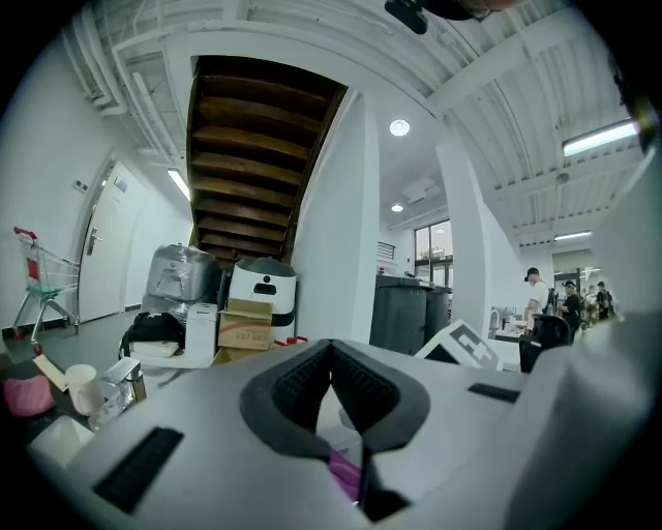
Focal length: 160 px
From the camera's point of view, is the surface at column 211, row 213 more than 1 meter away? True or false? true
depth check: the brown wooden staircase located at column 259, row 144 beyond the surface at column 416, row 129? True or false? false
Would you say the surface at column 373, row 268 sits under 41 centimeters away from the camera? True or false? false
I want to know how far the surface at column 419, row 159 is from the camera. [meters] 4.256
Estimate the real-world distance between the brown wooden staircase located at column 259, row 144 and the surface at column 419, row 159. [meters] 5.351
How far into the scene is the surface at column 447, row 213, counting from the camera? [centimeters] 569.2
